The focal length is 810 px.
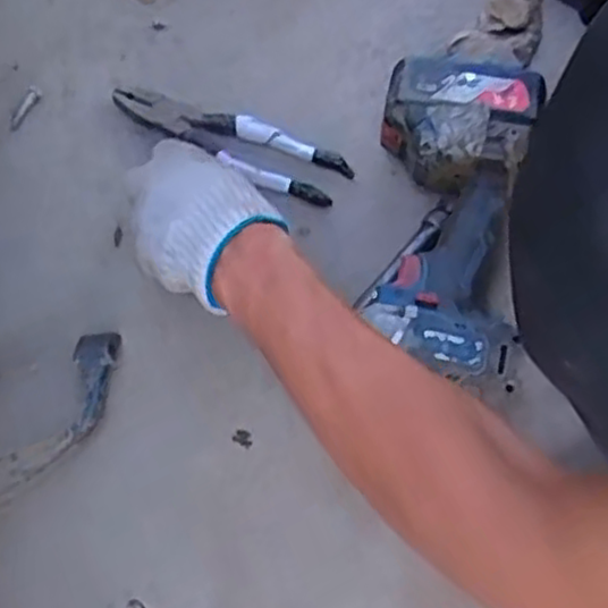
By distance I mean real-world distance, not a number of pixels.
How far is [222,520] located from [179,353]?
0.12 meters

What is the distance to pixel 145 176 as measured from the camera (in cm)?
56.3

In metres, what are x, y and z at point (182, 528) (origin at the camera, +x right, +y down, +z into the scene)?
(-0.086, 0.158, 0.568)

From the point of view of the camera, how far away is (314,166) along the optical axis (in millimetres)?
642

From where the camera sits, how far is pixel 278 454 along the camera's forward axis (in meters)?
0.58

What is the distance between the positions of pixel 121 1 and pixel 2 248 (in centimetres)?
24.5

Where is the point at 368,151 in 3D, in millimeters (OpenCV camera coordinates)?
(51, -121, 646)

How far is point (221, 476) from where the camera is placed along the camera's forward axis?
0.58 meters

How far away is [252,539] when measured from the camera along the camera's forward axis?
566 mm

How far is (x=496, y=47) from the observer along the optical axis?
0.68m

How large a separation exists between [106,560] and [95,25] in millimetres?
445

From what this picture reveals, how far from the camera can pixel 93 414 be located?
562mm

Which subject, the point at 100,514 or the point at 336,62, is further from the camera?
the point at 336,62

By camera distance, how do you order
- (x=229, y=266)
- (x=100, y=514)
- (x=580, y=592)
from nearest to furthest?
(x=580, y=592) < (x=229, y=266) < (x=100, y=514)

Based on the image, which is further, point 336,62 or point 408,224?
point 336,62

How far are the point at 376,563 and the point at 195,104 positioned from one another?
38.1cm

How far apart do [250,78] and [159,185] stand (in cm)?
18.2

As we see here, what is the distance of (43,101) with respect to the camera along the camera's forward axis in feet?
2.19

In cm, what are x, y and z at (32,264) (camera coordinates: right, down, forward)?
(-21.2, -3.1, 62.4)

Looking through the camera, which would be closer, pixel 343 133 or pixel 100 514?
pixel 100 514

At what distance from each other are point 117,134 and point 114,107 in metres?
0.02

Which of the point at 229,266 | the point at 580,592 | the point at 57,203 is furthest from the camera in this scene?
the point at 57,203

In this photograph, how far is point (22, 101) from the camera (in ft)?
2.19
